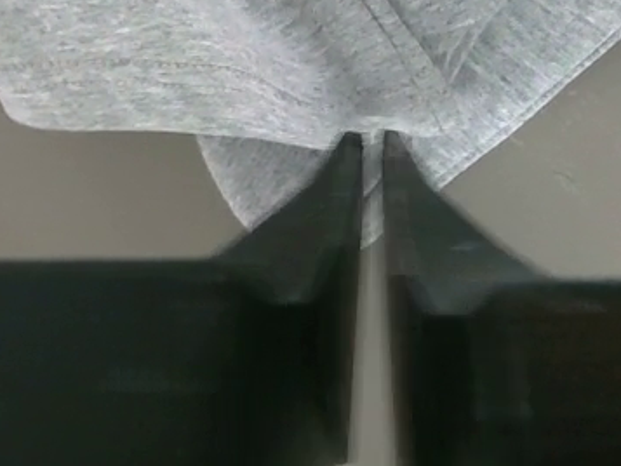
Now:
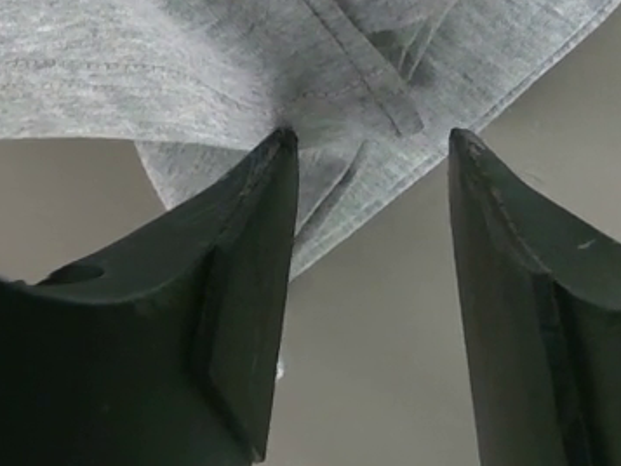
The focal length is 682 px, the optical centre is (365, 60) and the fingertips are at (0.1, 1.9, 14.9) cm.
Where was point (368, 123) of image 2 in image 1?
[415, 120]
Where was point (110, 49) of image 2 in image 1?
[180, 50]
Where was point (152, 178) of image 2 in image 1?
[211, 169]
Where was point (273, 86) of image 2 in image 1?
[334, 82]
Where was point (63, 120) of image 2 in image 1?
[133, 115]
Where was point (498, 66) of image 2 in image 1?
[534, 70]
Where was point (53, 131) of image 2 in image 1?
[123, 124]
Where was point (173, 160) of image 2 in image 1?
[232, 154]
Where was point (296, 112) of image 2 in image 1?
[351, 108]
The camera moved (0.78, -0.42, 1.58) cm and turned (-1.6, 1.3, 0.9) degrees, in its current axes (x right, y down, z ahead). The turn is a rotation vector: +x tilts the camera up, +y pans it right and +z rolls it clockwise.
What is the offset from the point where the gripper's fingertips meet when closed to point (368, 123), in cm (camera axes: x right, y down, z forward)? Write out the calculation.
Match in image 1: (415, 120)
Lens distortion: small
With the camera's turn undone = (415, 120) rotated by (1.6, -1.3, -0.9) degrees = (400, 100)
Shift in x = 400 - 368 = 32 px
Pixels from centre = 400 - 365 = 35 px
Depth = (focal length × move right - pixels from centre × move ahead) / shift = (682 × 0.78 - 35 × 1.58) / 32 = (531.96 - 55.3) / 32 = 476.66 / 32 = 14.9 cm
Right of the camera = (x - centre x) × depth / focal length = (368 - 365) × 14.9 / 682 = 0.1 cm
Down from the camera = (y - centre y) × depth / focal length = (123 - 60) × 14.9 / 682 = 1.4 cm
From the fingertips = (right, down, depth) - fingertips = (0.1, 1.4, 14.9) - (0.1, 1.9, 14.9) = (0.0, -0.5, 0.0) cm
Between the fingers? yes
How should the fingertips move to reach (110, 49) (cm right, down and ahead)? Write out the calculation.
Match in image 1: (180, 50)
Lens distortion: small
With the camera's turn undone = (180, 50) rotated by (1.6, -1.3, -0.9) degrees = (163, 34)
Shift in x = 163 - 110 = 53 px
Pixels from centre = 163 - 365 = -202 px
Depth = (focal length × move right - pixels from centre × move ahead) / shift = (682 × 0.78 - (-202) × 1.58) / 53 = (531.96 - (-319.16)) / 53 = 851.12 / 53 = 16.1 cm
Right of the camera = (x - centre x) × depth / focal length = (110 - 365) × 16.1 / 682 = -6.0 cm
Down from the camera = (y - centre y) × depth / focal length = (49 - 60) × 16.1 / 682 = -0.3 cm
From the fingertips = (right, down, depth) - fingertips = (-6.0, -0.3, 16.1) - (0.1, 1.9, 14.9) = (-6.1, -2.2, 1.2) cm
Between the fingers? no
